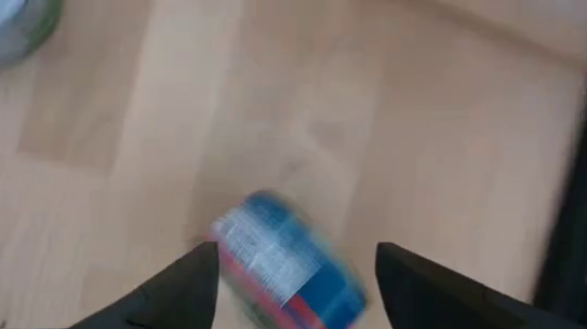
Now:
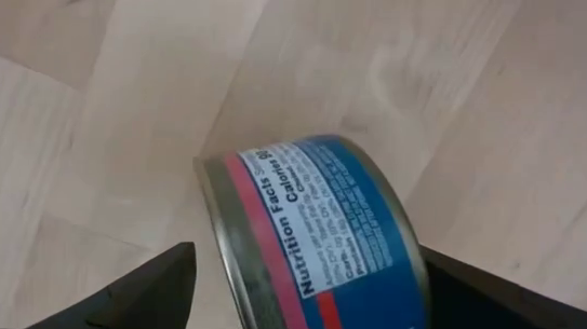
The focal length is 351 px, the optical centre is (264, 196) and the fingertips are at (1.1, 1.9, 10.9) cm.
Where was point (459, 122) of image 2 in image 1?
[371, 151]
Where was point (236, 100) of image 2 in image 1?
[208, 168]
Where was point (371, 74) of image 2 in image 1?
[298, 133]
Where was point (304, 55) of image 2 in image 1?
[249, 130]
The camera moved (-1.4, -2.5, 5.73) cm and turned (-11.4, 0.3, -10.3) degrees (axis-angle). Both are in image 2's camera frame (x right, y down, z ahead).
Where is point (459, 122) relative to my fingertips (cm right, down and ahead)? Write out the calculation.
In image 1: (371, 151)
Lens distortion: small
Corrected for the turn = (371, 151) rotated by (11.4, -0.3, 10.3) degrees = (386, 99)
Shift in x = 386 - 459 = -73 px
Pixels from centre = 386 - 264 = 122 px
Depth = (focal length · move right - pixels from centre · move ahead) / shift = (351 · (-1.4) - 122 · 5.73) / (-73) = (-491.4 - 699.06) / (-73) = -1190.46 / (-73) = 16.3 cm
Right of the camera ≈ 9.2 cm
Down from the camera ≈ -3.5 cm
From the fingertips = (right, down, depth) - fingertips = (9.2, -3.5, 16.3) - (1.1, 1.9, 10.9) = (8.1, -5.4, 5.4) cm
Between the fingers? no
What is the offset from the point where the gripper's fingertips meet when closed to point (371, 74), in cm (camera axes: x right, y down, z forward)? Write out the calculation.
In image 1: (298, 133)
Lens distortion: small
Corrected for the turn = (298, 133) rotated by (11.4, -0.3, 10.3) degrees = (316, 65)
Shift in x = 316 - 371 = -55 px
Pixels from centre = 316 - 264 = 52 px
Depth = (focal length · move right - pixels from centre · move ahead) / shift = (351 · (-1.4) - 52 · 5.73) / (-55) = (-491.4 - 297.96) / (-55) = -789.36 / (-55) = 14.4 cm
Right of the camera = (x - centre x) · depth / focal length = (371 - 264) · 14.4 / 351 = 4.4 cm
Down from the camera = (y - centre y) · depth / focal length = (74 - 196) · 14.4 / 351 = -5.0 cm
From the fingertips = (right, down, depth) - fingertips = (4.4, -5.0, 14.4) - (1.1, 1.9, 10.9) = (3.3, -6.9, 3.5) cm
Between the fingers? no
